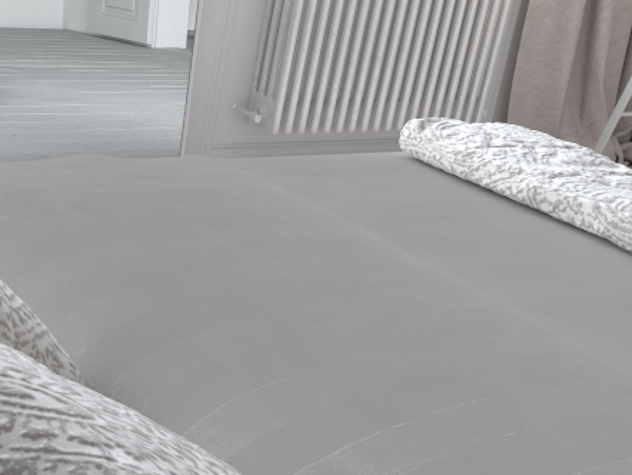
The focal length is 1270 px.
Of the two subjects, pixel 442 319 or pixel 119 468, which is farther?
pixel 442 319

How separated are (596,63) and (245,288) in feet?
10.5

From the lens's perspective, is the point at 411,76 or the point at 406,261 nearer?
the point at 406,261

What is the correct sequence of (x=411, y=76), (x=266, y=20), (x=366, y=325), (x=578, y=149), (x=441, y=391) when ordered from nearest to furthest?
(x=441, y=391) < (x=366, y=325) < (x=578, y=149) < (x=266, y=20) < (x=411, y=76)

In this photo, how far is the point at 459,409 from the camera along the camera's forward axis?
3.49ft

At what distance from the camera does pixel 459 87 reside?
3.98 m

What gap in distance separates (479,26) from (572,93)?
0.56 meters

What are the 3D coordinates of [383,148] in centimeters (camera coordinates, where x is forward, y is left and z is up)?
(403, -21, 28)

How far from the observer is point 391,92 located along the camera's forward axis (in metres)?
3.80

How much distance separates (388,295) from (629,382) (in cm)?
24

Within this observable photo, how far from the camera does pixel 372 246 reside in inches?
56.7

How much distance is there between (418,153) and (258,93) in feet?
5.27

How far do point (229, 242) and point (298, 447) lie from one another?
1.28 ft

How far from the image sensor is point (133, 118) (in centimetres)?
326

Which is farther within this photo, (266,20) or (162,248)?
(266,20)

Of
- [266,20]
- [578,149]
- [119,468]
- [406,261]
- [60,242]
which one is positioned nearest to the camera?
[119,468]

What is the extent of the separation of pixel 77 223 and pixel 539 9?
9.94ft

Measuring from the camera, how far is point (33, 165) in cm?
164

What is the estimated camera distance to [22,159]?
10.1 feet

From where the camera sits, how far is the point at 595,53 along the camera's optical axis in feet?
13.8

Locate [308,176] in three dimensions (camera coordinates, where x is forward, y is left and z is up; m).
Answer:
(1.86, 0.01, 0.09)

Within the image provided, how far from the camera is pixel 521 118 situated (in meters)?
4.29

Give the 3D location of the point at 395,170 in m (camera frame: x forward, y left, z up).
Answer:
(1.98, -0.12, 0.10)
